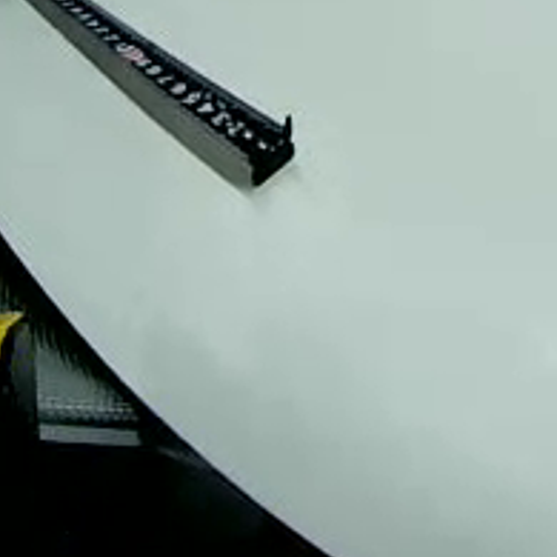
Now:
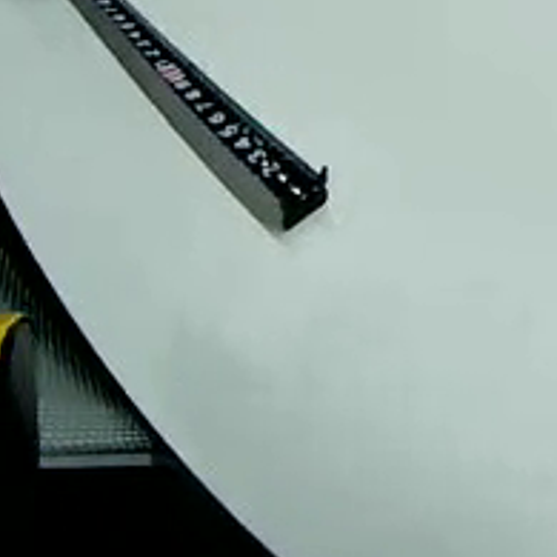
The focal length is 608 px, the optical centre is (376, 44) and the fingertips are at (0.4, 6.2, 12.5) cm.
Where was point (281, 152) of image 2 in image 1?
[244, 112]
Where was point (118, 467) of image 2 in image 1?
[110, 445]
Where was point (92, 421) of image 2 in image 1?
[78, 393]
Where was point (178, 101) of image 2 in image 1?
[141, 78]
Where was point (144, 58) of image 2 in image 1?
[104, 44]
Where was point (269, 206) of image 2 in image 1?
[237, 164]
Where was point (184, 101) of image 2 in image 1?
[146, 77]
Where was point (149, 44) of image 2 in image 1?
[108, 30]
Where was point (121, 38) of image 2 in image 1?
[80, 29]
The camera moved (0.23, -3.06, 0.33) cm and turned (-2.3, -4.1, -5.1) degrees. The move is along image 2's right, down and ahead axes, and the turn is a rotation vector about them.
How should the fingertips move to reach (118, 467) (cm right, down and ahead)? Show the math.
In image 1: (110, 445)
Lens distortion: too large to triangulate
Depth by eye ≈ 15.7 cm
Right of the camera ≈ -8.8 cm
Down from the camera ≈ 14.5 cm
From the fingertips = (right, down, depth) - fingertips = (-8.8, 14.5, 15.7) - (0.4, 6.2, 12.5) = (-9.2, 8.3, 3.2) cm
Is that point where the fingertips would close? no
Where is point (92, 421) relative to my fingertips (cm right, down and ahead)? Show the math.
In image 1: (78, 393)
Lens distortion: too large to triangulate
Depth by eye ≈ 16.6 cm
Right of the camera ≈ -9.9 cm
Down from the camera ≈ 13.2 cm
From the fingertips = (right, down, depth) - fingertips = (-9.9, 13.2, 16.6) - (0.4, 6.2, 12.5) = (-10.3, 7.0, 4.1) cm
Is that point where the fingertips would close? no
